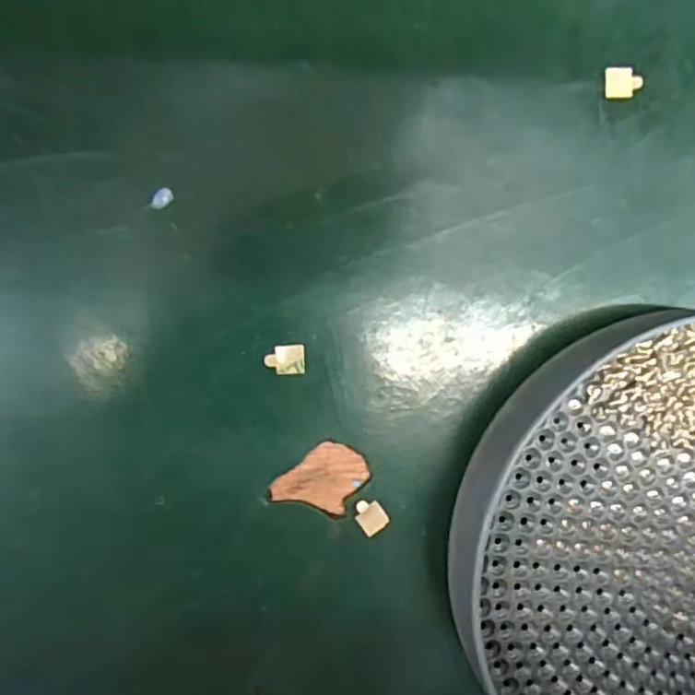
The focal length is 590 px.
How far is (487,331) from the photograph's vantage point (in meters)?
0.14

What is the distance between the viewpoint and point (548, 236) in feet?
0.44

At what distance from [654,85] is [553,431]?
8.3 centimetres

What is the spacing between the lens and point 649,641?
13.7 centimetres

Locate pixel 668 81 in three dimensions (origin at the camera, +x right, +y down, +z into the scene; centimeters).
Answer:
(7.4, -6.1, 13.5)

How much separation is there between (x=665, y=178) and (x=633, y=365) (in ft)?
0.15

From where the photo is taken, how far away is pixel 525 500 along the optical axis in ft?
0.43

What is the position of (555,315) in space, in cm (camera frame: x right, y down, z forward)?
(4.9, -0.7, 13.7)

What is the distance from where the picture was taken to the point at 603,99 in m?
0.13

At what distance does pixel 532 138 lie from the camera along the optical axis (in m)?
0.13

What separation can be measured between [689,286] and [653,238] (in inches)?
0.59

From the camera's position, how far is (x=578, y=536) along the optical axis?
133 mm

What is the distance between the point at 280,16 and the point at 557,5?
0.06 m

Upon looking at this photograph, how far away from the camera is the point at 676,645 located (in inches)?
5.44

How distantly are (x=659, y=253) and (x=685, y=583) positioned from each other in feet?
0.26

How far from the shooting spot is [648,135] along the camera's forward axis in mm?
136

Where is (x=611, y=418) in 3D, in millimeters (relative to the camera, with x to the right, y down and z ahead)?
(59, 16, 131)
